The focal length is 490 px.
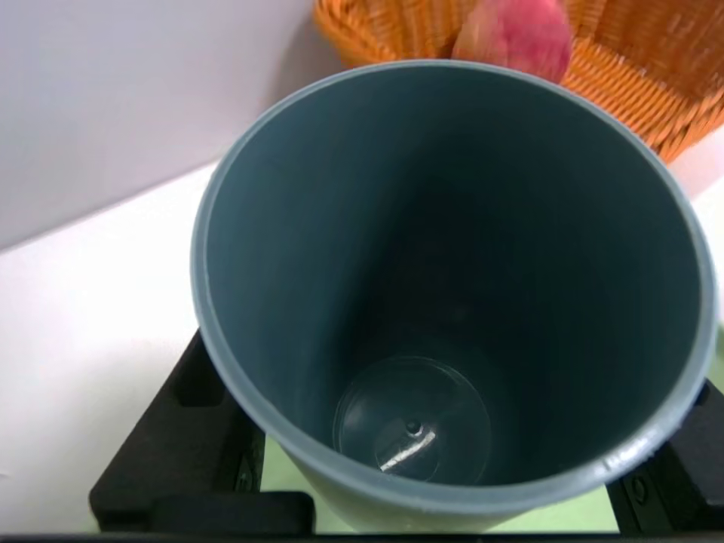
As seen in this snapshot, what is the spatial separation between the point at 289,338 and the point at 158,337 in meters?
0.146

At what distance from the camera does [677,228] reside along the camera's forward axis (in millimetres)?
80

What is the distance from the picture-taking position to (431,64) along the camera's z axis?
9.9 centimetres

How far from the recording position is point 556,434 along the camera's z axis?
11.5 centimetres

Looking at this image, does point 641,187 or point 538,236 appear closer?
point 641,187

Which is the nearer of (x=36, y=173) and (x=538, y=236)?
(x=538, y=236)

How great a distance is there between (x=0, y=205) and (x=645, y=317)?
293 mm

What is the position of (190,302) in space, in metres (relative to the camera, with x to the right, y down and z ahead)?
(-0.090, 0.017, 0.259)

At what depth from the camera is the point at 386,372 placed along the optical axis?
0.603ft

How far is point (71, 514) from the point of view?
0.197 metres

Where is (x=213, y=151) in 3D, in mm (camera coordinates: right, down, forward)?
(-95, -76, 314)

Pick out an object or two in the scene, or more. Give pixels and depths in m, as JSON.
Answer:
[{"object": "peach", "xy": [516, 34], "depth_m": 0.288}, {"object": "cup", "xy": [453, 302], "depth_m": 0.156}]

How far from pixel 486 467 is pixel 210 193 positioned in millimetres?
127

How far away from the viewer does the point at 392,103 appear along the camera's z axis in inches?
4.14

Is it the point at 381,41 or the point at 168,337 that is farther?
the point at 381,41

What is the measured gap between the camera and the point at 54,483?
204 millimetres

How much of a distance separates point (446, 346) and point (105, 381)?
16.4 cm

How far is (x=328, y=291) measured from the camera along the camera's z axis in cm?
14.1
